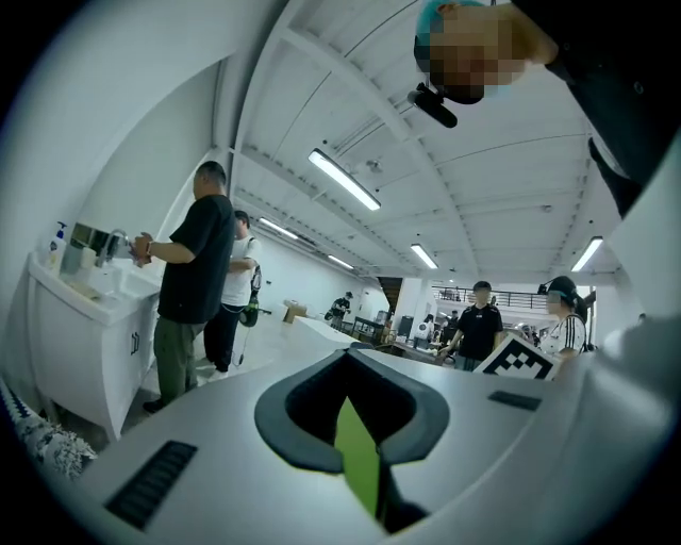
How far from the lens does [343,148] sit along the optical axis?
5.802 ft

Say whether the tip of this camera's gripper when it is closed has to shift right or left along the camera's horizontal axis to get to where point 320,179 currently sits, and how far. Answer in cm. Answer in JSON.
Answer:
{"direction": "left", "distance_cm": 37.8}

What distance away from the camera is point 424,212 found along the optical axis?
8.087 feet

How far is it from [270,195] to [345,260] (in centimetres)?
287.0

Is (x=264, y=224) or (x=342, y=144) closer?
(x=342, y=144)

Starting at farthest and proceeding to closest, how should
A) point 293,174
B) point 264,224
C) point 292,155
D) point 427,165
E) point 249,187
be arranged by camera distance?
point 264,224
point 249,187
point 293,174
point 292,155
point 427,165

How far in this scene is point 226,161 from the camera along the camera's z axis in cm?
208.6

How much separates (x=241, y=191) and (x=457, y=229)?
4738mm

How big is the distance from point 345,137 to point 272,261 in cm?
432.3

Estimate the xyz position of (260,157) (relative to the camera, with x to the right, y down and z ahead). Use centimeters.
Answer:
(-134.7, -186.1, 213.4)

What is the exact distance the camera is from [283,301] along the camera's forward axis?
17.118ft

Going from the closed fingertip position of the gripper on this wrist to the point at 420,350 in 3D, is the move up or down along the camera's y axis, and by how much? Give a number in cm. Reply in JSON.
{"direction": "down", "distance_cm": 116.6}

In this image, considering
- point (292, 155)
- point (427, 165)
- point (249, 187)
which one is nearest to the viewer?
point (427, 165)

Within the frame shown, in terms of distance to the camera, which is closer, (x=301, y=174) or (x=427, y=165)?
(x=427, y=165)

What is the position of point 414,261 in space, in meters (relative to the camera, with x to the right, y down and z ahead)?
(2.127, -0.290, 4.558)

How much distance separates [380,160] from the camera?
1.795 meters

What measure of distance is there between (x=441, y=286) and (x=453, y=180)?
13.352ft

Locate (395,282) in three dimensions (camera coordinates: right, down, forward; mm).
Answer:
(1721, 381, 5141)

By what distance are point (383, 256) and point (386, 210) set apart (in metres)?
2.194

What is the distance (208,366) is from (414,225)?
12.138 feet

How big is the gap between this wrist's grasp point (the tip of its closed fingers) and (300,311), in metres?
5.485

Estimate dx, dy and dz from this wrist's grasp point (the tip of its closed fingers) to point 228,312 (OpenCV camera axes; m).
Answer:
(-1.061, 0.328, 1.167)

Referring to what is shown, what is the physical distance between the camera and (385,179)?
6.823 feet

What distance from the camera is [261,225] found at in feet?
15.354

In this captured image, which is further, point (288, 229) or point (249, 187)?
point (288, 229)

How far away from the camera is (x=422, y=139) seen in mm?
1330

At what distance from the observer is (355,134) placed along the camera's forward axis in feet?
5.041
